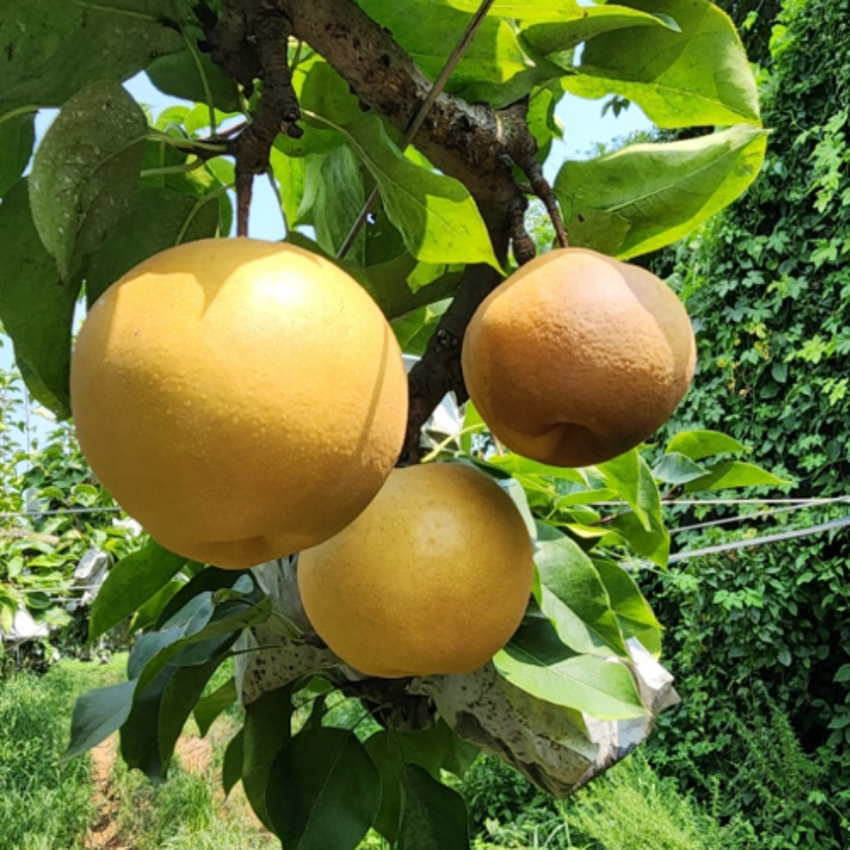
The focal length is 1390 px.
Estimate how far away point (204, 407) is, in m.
0.43
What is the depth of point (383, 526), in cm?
57.9
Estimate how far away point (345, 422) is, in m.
0.45
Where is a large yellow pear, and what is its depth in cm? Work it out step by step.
Location: (238, 398)
Endpoints: (79, 337), (395, 459)
Apparent size = sqrt((395 - 79)**2 + (459 - 337)**2) = 339 px
Actual size ~ 10.7 cm
Depth = focal length * actual size / apparent size = 1390 * 10.7 / 339 = 43.9 cm
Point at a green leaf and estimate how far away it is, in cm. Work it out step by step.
Location: (657, 189)
Endpoints: (566, 220), (764, 152)
Apparent size = sqrt((764 - 566)**2 + (220 - 152)**2) = 209 px
Actual size ~ 9.0 cm
Depth = focal length * actual size / apparent size = 1390 * 9.0 / 209 = 59.9 cm
